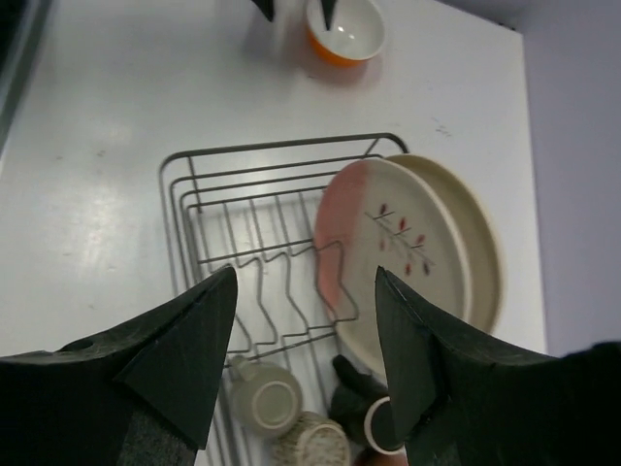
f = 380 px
(1) Estimate depth: the plates @ (388, 233). Answer in a sentence.
Solution: It's about 0.349 metres away.
(2) Relative to the point at (126, 301), how far back does the point at (554, 39) sit? Tell me briefly.
Solution: Close to 0.231 metres.
(3) Check whether the point at (277, 357) lies at a greater depth than the point at (577, 439).
Solution: Yes
(4) Which is the more faraway one, the point at (212, 94) or the point at (338, 227)? Answer in a sentence.
Solution: The point at (212, 94) is the farther one.
(5) What's the spatial distance between the point at (126, 301) and the plates @ (388, 233)? Tell me briefly.
Solution: About 0.273 metres apart.
(6) Quick one: depth of the point at (206, 416)? Tell me briefly.
Solution: Somewhere near 0.110 metres.
